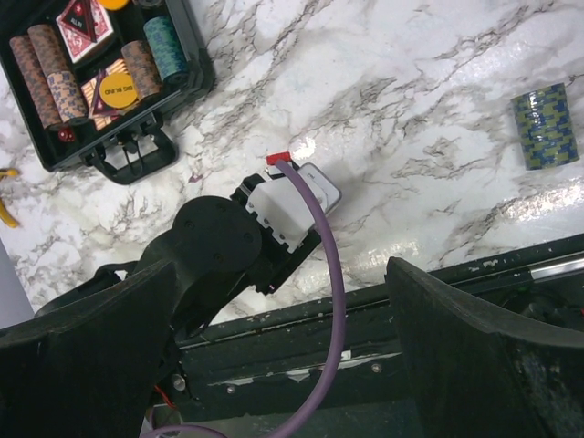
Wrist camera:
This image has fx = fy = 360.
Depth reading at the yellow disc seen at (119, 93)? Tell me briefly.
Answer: Somewhere near 461 millimetres.
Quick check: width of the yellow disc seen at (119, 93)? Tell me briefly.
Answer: roughly 46 millimetres
